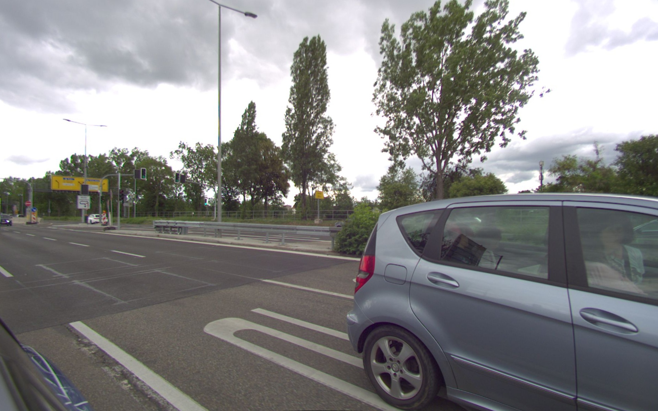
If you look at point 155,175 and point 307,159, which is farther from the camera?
point 155,175

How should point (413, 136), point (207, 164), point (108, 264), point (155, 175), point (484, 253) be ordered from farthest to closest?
point (155, 175) → point (207, 164) → point (413, 136) → point (108, 264) → point (484, 253)

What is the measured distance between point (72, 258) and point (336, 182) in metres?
34.7

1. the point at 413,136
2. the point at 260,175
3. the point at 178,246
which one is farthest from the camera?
the point at 260,175

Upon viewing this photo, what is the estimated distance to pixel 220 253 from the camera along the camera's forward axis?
11.9m

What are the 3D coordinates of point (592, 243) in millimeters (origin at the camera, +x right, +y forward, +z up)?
(1474, 1874, -207)

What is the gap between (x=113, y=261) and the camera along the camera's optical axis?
414 inches

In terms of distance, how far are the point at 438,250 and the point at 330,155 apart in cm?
3514

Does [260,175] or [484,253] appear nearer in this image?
[484,253]

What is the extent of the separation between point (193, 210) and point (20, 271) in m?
59.5

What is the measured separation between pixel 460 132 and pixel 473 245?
34160 millimetres

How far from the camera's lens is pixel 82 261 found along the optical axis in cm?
1046

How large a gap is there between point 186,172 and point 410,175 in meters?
44.5

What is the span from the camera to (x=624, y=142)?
1992cm

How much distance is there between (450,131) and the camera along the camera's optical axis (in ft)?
115

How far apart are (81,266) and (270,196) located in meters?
42.6

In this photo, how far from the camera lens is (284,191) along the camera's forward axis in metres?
52.1

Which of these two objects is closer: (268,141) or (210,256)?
(210,256)

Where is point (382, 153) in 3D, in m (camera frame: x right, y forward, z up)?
(5.18, 30.19, 4.36)

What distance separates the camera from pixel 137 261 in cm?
1037

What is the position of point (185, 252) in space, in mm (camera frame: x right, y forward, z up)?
(-5016, 12356, -1712)

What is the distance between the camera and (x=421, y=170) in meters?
36.7

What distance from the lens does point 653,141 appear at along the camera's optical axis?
1840 centimetres
